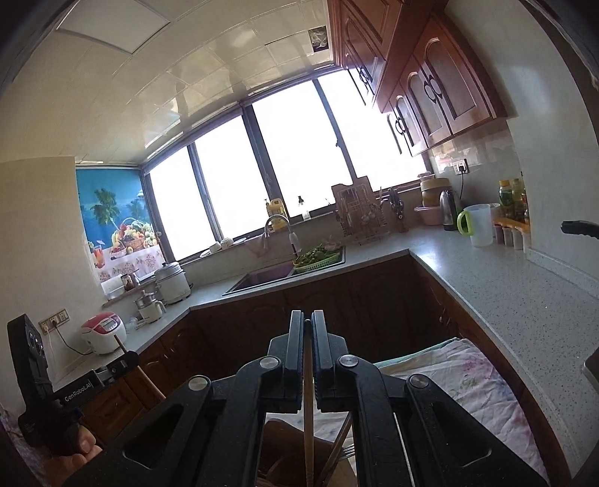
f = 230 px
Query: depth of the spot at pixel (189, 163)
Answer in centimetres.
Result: 194.0 cm
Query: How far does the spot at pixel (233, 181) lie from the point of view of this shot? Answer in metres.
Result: 1.942 m
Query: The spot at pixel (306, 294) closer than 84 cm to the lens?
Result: nope
